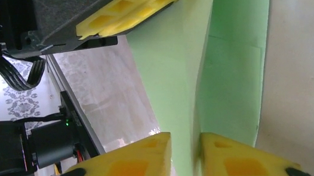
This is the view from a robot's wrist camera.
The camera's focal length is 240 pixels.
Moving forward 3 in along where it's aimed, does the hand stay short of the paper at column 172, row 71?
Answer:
No.
